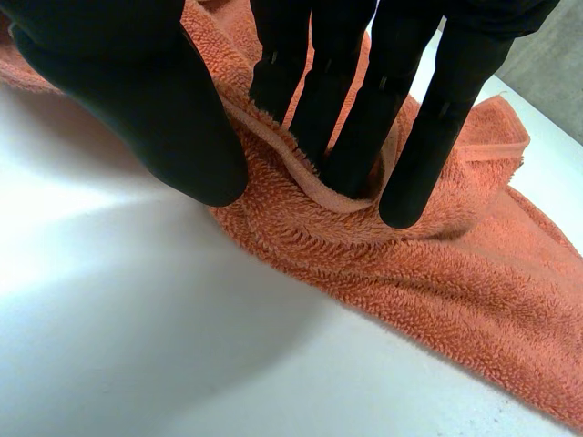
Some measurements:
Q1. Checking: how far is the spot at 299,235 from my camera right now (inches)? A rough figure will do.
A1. ~5 in.

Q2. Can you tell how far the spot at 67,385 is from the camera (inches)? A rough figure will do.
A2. ~4 in.

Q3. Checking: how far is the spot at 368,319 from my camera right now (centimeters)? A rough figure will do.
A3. ~14 cm.

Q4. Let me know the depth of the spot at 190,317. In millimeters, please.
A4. ~119 mm.

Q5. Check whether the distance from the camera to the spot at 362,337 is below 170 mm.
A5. Yes.

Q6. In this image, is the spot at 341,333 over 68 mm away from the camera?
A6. Yes.

